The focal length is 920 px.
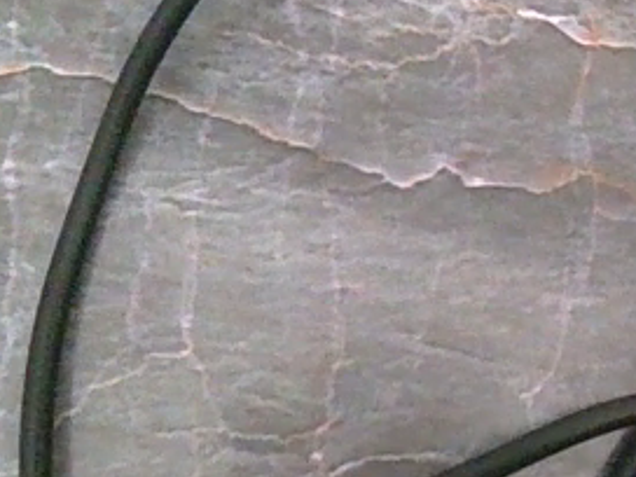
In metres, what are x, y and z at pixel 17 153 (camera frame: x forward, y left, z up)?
(0.108, 0.033, 0.009)

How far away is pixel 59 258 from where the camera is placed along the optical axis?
0.10 m

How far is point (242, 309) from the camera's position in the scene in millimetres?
103

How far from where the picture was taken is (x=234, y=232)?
105 millimetres

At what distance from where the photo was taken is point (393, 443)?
9.9 cm

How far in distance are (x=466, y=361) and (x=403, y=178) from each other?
2.2cm

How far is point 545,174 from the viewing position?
0.10 m

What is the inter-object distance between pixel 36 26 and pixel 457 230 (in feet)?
0.17

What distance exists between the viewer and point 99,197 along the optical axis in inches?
4.15

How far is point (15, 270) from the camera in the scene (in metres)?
0.10

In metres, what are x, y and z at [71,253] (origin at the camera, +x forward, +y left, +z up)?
(0.104, 0.026, -0.002)

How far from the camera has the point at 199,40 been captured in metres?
0.11

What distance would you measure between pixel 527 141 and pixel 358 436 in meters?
0.04

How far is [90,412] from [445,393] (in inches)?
1.50

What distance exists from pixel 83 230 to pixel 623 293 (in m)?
0.06

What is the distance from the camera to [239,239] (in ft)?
0.34

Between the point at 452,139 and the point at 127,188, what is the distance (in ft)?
0.12

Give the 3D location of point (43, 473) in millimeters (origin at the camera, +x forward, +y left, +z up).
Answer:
(99, 28, -25)
